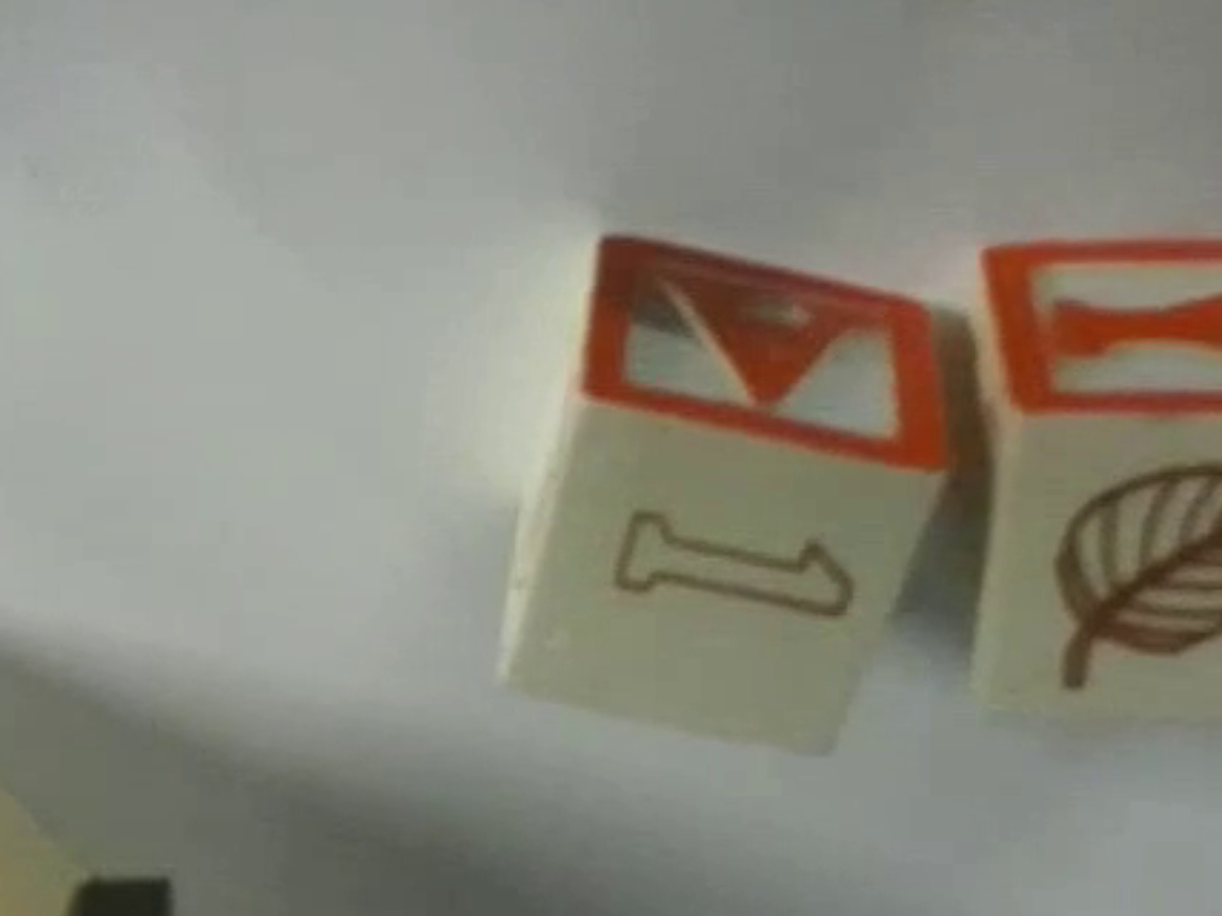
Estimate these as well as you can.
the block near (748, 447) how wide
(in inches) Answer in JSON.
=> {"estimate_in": 1.2}
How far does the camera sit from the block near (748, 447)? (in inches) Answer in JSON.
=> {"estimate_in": 6.4}
